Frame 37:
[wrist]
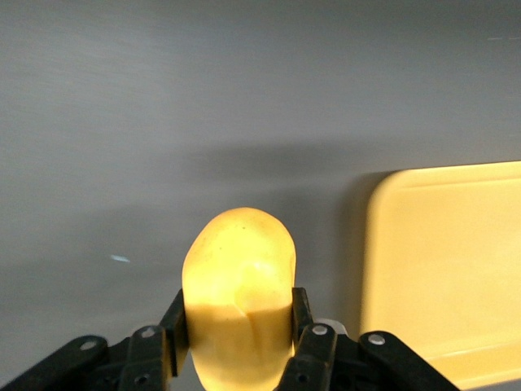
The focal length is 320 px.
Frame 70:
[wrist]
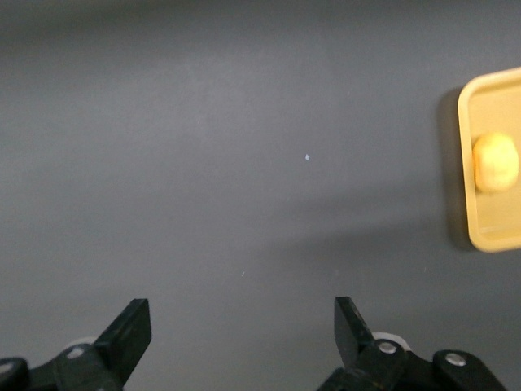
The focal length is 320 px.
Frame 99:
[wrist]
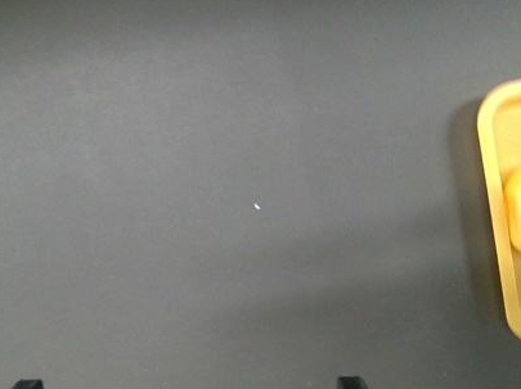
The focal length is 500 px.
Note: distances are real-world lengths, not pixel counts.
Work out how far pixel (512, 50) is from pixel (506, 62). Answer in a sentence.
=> Pixel (512, 50) and pixel (506, 62) sit about 1.3 cm from each other.
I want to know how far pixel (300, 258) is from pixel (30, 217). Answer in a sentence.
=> A string stretched from pixel (300, 258) to pixel (30, 217) would measure 28.6 cm.
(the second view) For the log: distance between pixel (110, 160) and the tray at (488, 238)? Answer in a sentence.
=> The estimated distance from the tray at (488, 238) to pixel (110, 160) is 62.8 cm.
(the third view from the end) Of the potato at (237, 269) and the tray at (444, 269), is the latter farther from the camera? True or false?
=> True
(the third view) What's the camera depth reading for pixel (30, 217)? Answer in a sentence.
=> The distance from the camera to pixel (30, 217) comes out to 50.2 cm.
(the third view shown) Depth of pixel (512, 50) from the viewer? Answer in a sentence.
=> The camera is separated from pixel (512, 50) by 52.5 cm.
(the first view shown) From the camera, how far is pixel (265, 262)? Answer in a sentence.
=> The camera depth at pixel (265, 262) is 13.3 cm.
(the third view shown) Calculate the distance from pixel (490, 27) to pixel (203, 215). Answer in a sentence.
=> The estimated distance from pixel (203, 215) to pixel (490, 27) is 34.4 cm.
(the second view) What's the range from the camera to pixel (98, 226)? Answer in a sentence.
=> The depth of pixel (98, 226) is 54.1 cm.
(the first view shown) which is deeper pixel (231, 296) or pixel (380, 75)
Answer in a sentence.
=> As for pixel (231, 296) and pixel (380, 75), the farther away is pixel (380, 75).
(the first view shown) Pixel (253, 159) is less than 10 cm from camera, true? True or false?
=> False
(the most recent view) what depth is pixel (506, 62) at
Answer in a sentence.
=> From where the picture was taken, pixel (506, 62) is about 52.6 cm away.
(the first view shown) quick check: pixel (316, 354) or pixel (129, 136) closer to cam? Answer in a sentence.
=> Weighing pixel (316, 354) against pixel (129, 136) for camera distance, the nearer is pixel (316, 354).
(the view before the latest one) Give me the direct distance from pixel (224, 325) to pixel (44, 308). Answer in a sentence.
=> The vector from pixel (224, 325) to pixel (44, 308) has a length of 33.5 cm.
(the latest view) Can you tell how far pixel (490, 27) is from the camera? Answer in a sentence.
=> The camera sees pixel (490, 27) at a depth of 52.2 cm.
